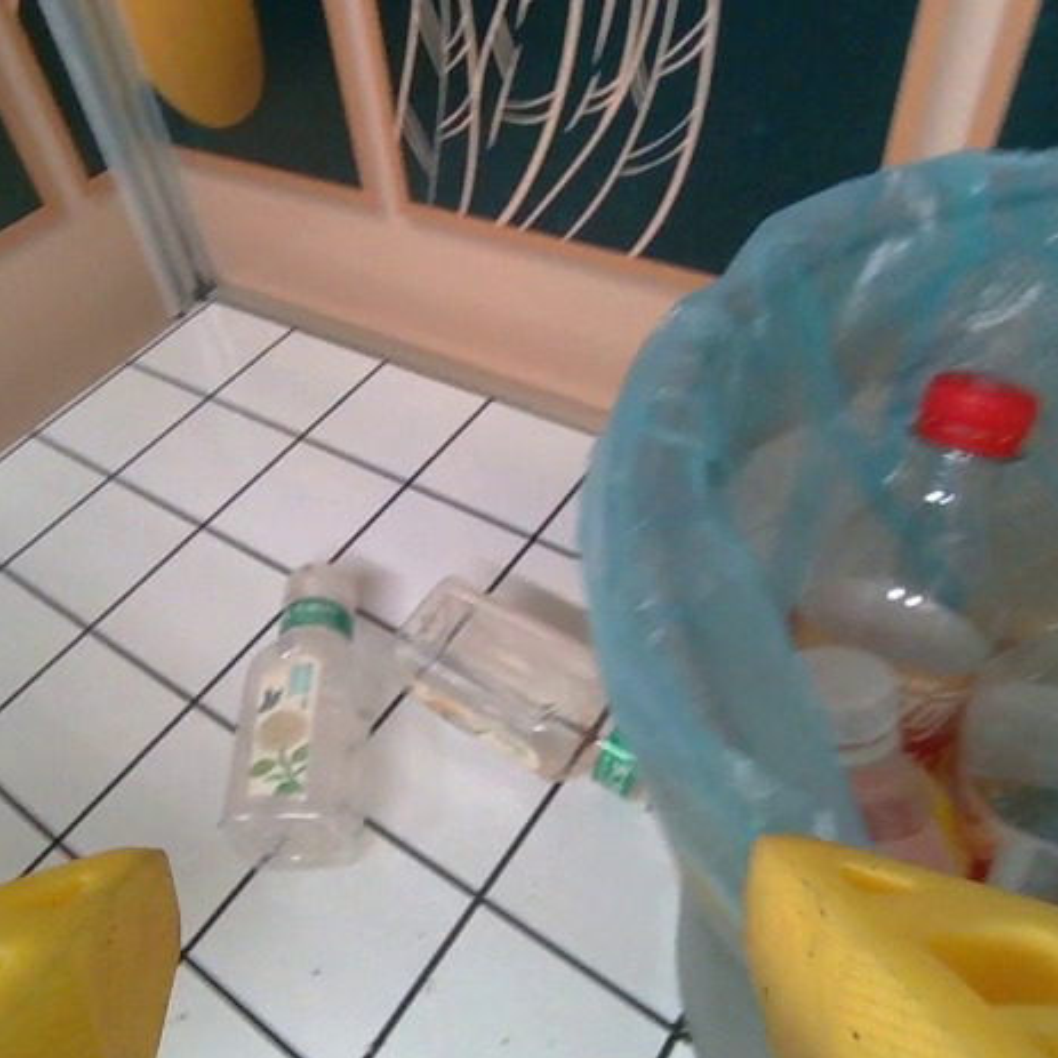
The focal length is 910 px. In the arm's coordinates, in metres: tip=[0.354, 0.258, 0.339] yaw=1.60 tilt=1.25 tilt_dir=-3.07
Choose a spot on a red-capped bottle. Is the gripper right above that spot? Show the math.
Red-capped bottle: pixel (951, 529)
Where the gripper would land: below the image
Error right in the image ≈ 0.150 m
Error up in the image ≈ 0.171 m
Image right, in the arm's axes = (cos(yaw), sin(yaw)) = (cos(1.60), sin(1.60)) = (-0.029, 1.000)
Image up, in the arm's axes = (-sin(yaw), cos(yaw)) = (-1.000, -0.029)
Move = error right · image right + error up · image up = 0.150 · (-0.029, 1.000) + 0.171 · (-1.000, -0.029) = (-0.175, 0.145) m
Target = tip + move = (0.354, 0.258) + (-0.175, 0.145) = (0.179, 0.403) m
Distance to move = √((-0.175)² + 0.145²) = 0.227 m
Lined up (within 0.02 m)? 0.227 ≥ 0.02, so no
